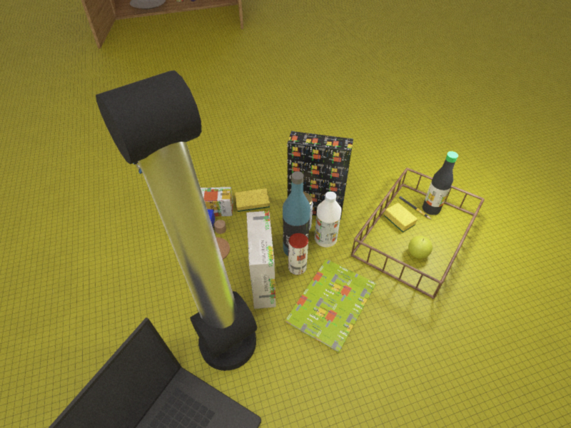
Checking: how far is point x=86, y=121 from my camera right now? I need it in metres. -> 1.67 meters
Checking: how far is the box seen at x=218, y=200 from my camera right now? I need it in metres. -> 1.26 meters
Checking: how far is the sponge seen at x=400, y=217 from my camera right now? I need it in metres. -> 1.27 meters
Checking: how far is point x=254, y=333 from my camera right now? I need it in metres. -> 1.00 meters
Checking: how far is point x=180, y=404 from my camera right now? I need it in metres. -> 0.91 meters
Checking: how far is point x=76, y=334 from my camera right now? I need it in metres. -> 1.04 meters
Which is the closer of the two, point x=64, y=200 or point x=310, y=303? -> point x=310, y=303
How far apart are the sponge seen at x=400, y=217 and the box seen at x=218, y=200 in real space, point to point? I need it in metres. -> 0.58 meters
